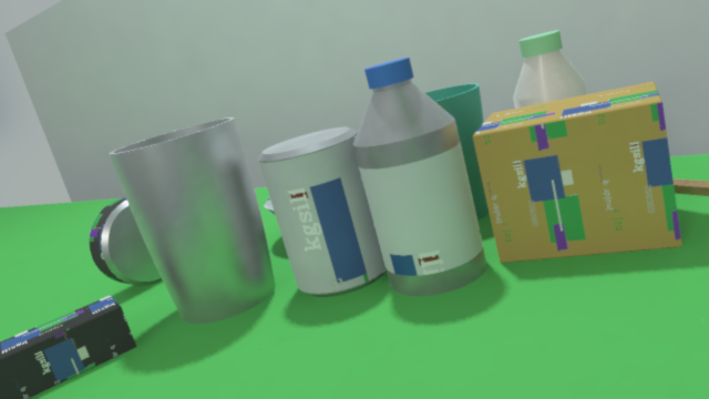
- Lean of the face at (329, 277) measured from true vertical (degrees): 0
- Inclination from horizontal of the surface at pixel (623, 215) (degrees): 90
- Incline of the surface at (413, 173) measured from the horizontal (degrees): 90
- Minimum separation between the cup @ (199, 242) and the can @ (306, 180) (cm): 1.4
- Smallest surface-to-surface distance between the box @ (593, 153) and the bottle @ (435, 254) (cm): 0.9
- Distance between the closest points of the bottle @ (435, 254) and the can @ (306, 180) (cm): 0.6
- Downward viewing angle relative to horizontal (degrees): 14
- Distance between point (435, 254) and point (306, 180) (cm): 10.0
